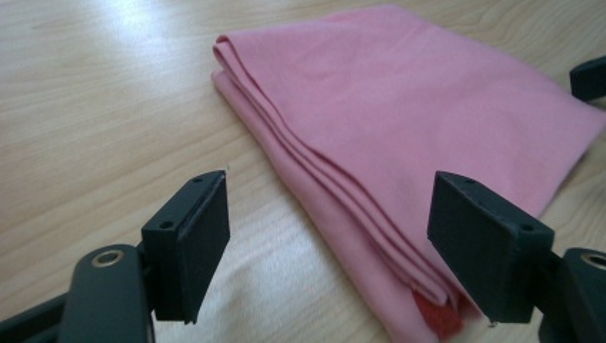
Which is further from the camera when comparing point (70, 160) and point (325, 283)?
point (70, 160)

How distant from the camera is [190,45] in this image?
0.706 feet

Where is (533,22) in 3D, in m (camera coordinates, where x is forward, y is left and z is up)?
(0.260, -0.195, 0.126)

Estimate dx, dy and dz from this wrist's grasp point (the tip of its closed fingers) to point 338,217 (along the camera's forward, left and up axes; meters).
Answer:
(0.011, -0.004, -0.011)

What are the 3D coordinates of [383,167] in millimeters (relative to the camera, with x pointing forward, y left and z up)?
(133, -35, 2)

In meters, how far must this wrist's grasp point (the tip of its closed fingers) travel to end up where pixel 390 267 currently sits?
0.04

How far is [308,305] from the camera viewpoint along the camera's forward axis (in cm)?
12.0

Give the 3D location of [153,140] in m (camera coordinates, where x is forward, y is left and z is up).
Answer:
(0.163, 0.079, 0.016)

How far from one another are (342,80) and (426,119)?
0.05 m

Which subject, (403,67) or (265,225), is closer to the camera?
(265,225)

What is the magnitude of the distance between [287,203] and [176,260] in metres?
0.08

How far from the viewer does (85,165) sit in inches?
6.00

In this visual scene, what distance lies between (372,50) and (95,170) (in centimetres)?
17.0

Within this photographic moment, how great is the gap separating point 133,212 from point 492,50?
218 millimetres

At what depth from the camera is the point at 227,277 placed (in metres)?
0.12

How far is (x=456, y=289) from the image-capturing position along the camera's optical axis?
103mm

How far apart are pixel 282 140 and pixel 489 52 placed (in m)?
0.14

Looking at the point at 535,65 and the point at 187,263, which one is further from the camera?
the point at 535,65

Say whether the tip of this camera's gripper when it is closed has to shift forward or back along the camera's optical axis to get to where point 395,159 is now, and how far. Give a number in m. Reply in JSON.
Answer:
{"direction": "forward", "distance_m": 0.023}

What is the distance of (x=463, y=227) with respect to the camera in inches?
2.88

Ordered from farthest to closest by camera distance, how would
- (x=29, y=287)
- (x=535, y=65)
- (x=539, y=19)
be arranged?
(x=539, y=19), (x=535, y=65), (x=29, y=287)

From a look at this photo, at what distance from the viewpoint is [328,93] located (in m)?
0.17

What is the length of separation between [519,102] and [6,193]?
0.25 m

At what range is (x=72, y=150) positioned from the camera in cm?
15.7

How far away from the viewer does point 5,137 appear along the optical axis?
6.28 inches

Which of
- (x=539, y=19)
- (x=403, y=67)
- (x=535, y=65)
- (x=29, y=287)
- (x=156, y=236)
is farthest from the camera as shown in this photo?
(x=539, y=19)

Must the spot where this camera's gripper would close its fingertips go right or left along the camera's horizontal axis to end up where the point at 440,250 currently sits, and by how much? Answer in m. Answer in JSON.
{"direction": "right", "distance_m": 0.029}
